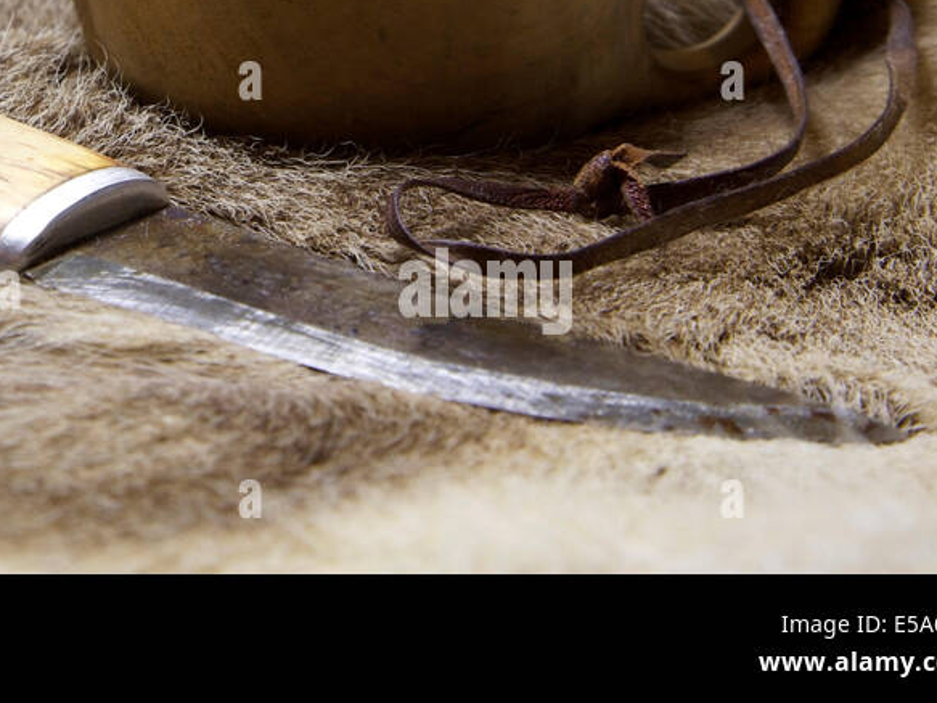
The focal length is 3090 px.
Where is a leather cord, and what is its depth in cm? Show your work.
Pixel: (685, 193)
Edge pixels: (417, 251), (915, 55)
Apparent span = sqrt((915 - 417)^2 + (251 - 55)^2) = 535 px
Actual span ≈ 7.6 cm
Depth = focal length * actual span / apparent span = 3090 * 7.6 / 535 = 43.9 cm
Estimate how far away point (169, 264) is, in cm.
42.1
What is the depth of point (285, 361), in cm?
40.4
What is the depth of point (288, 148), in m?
0.461
